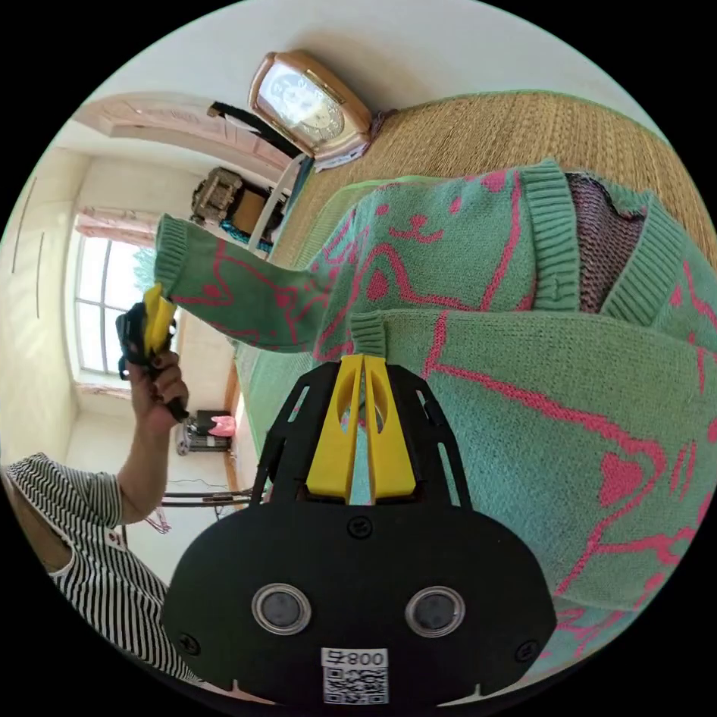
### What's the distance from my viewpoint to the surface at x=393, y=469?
6.4 cm

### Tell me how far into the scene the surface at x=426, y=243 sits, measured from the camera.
19.1 cm

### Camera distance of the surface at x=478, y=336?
13.6 cm

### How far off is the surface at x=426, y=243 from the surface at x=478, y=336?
11.6 cm

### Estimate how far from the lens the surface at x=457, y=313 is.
15.3 cm

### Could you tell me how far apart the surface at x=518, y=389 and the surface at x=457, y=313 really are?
7.4 cm

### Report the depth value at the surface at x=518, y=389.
10.6 cm

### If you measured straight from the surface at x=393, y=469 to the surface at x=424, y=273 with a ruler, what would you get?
18.3 cm

